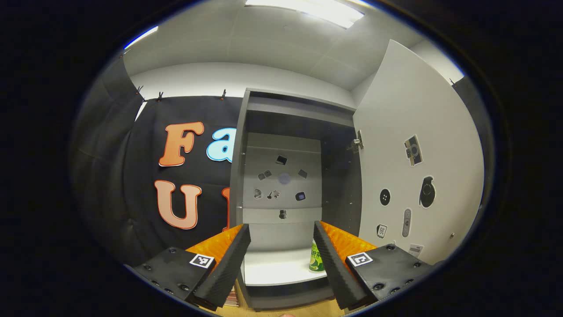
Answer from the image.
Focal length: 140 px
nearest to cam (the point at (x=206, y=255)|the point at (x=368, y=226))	The point at (x=206, y=255).
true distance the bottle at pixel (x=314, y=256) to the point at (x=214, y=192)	55.3 cm.
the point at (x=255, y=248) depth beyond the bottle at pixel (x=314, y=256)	11.8 cm.
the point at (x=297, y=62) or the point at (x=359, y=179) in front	The point at (x=359, y=179).
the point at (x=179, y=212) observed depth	54.4 cm.
